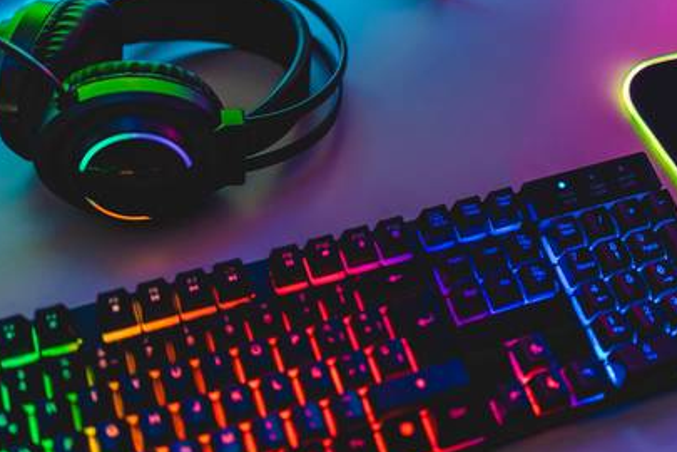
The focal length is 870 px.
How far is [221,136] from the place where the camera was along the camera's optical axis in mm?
557

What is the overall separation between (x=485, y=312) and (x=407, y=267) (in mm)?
55

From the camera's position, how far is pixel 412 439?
472 millimetres

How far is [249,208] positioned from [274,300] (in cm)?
11

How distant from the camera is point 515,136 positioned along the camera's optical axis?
638mm

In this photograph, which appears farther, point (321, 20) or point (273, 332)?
point (321, 20)

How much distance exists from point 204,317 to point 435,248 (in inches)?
5.7

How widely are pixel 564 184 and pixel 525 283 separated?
0.26 ft

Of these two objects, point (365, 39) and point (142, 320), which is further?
point (365, 39)

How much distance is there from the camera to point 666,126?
632 millimetres

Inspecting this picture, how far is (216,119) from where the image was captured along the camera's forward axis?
550 millimetres

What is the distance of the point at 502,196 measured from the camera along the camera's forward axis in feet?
1.82

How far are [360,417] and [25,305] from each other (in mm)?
235

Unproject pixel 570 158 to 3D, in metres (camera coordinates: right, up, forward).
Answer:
(0.17, 0.05, 0.62)

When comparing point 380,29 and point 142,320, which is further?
point 380,29

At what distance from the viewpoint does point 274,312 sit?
0.50 m

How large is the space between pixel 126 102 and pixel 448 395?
251mm

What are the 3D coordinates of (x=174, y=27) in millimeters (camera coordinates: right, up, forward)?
(-129, 157, 697)

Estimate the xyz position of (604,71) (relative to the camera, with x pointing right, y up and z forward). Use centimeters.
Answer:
(21, 12, 68)

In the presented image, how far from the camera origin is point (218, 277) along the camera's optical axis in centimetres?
52

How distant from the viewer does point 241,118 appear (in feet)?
1.81
